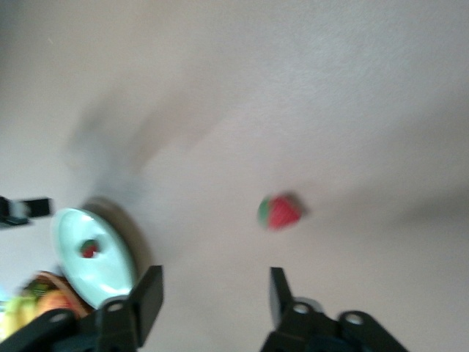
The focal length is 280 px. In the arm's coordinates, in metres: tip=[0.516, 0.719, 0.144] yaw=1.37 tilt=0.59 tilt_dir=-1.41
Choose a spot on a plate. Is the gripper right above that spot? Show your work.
Plate: at (110, 275)
Where the gripper would land: (302, 197)
Error right in the picture ~ -0.342 m
Error up in the picture ~ -0.216 m
Picture right, in the arm's axes = (cos(yaw), sin(yaw)) = (cos(1.37), sin(1.37)) = (0.199, 0.980)
Picture up, in the arm's axes = (-sin(yaw), cos(yaw)) = (-0.980, 0.199)
Move = error right * picture right + error up * picture up = -0.342 * (0.199, 0.980) + (-0.216) * (-0.980, 0.199) = (0.144, -0.378) m
Target = tip + move = (0.516, 0.719) + (0.144, -0.378) = (0.660, 0.341) m
Distance to move = sqrt(0.144**2 + (-0.378)**2) = 0.404 m
Lined up (within 0.02 m)? 0.404 >= 0.02, so no
